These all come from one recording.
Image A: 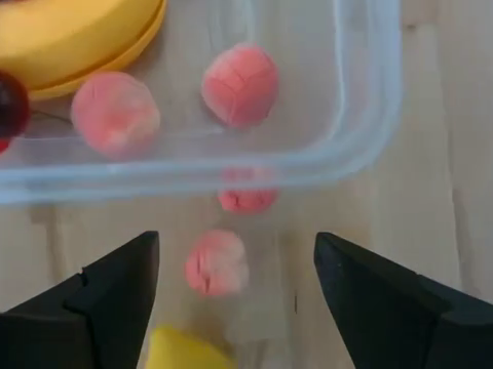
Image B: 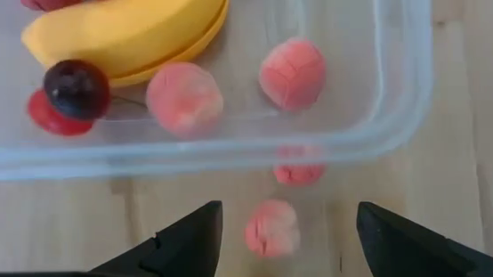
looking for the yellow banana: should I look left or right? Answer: left
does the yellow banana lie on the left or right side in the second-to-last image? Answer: left
